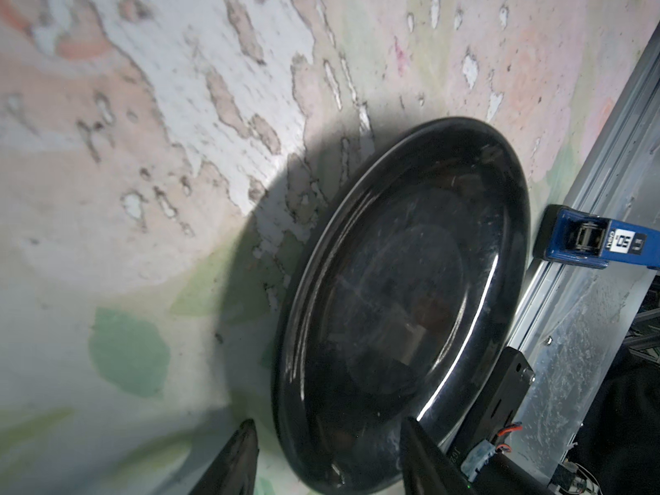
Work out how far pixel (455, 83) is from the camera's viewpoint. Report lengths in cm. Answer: 11.7 cm
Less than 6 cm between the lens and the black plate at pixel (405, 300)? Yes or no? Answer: No
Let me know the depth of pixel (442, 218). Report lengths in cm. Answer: 11.6 cm
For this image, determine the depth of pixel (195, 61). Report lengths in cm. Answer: 6.6 cm
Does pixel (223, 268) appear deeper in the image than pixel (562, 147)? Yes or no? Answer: No
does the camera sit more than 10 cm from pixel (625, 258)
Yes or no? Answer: Yes
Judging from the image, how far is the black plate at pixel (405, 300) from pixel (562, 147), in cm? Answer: 16.1 cm
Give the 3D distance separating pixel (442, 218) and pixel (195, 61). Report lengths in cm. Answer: 9.6 cm
